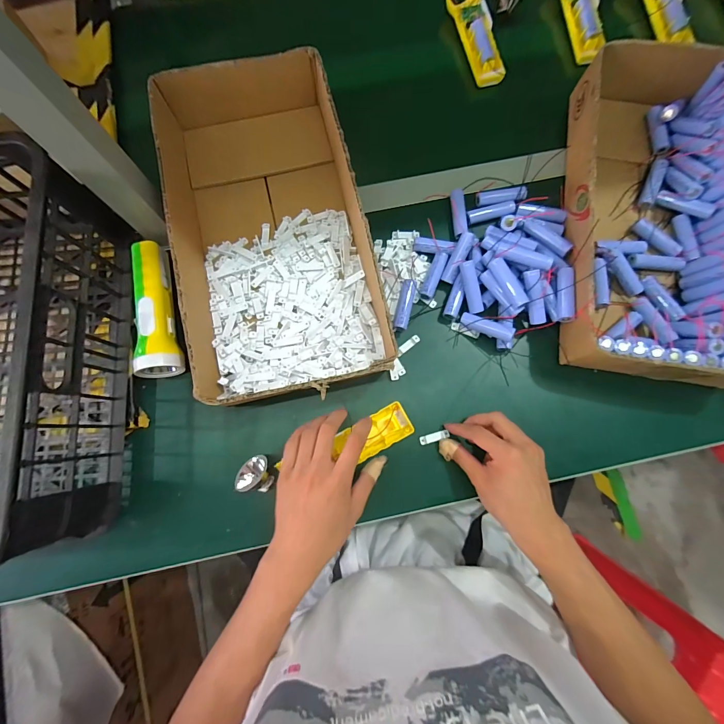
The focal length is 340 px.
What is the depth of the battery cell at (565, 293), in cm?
41.1
